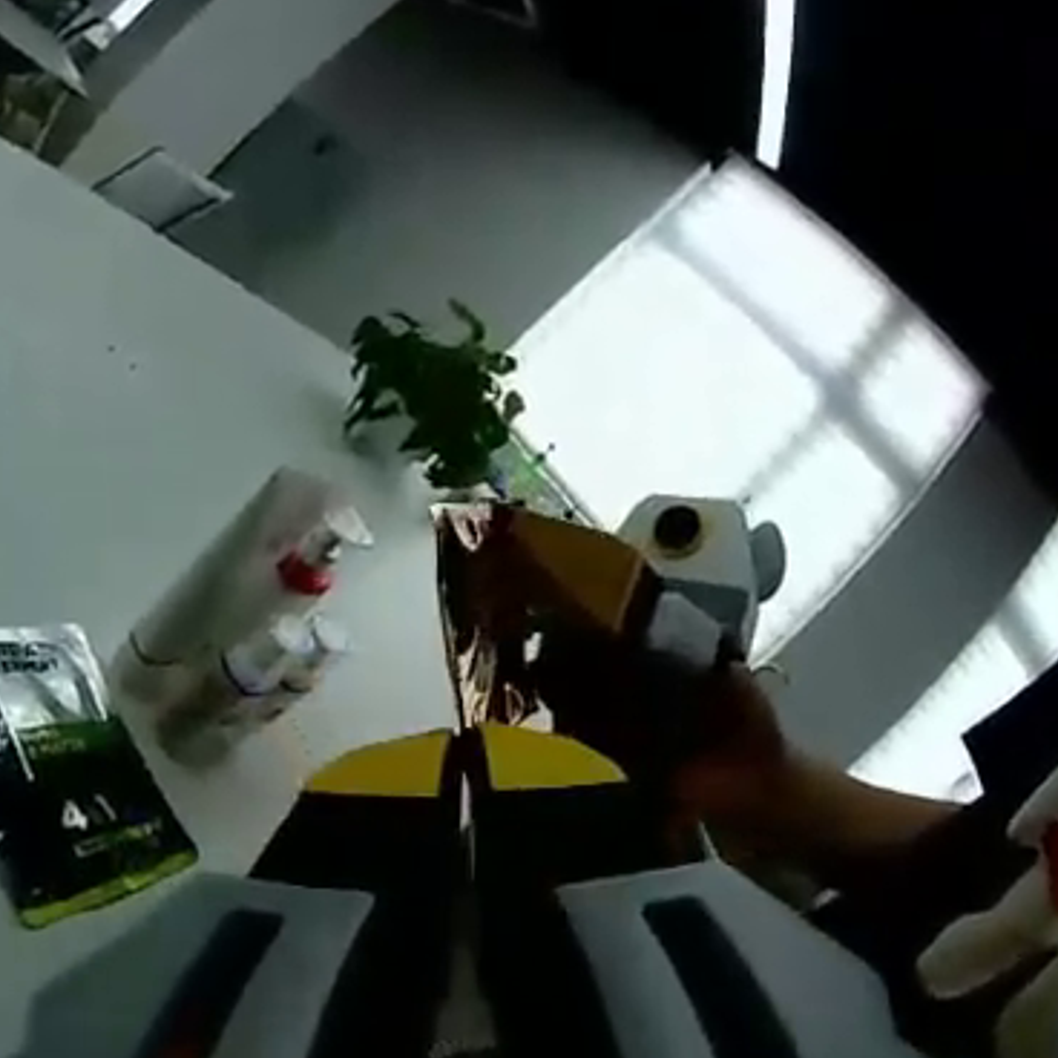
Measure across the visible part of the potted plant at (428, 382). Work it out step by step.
True size ≈ 36.0 cm
Endpoints: (354, 337), (508, 432)
Apparent size = sqrt((508 - 354)^2 + (432 - 337)^2) = 181 px
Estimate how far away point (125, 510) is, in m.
0.451
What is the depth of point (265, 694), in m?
0.308
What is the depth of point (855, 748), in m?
1.910
